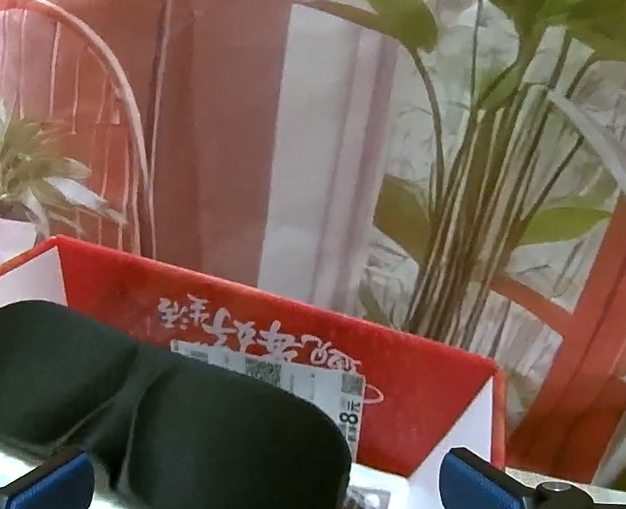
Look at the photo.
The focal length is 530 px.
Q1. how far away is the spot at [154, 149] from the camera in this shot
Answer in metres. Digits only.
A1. 0.467

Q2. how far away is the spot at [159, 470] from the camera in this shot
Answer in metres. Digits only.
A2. 0.208

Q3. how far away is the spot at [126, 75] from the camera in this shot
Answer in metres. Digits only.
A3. 0.447

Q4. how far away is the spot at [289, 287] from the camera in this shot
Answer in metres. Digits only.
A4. 0.504

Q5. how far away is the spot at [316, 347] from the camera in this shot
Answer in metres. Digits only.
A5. 0.312

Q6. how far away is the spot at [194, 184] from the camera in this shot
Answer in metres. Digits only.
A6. 0.476

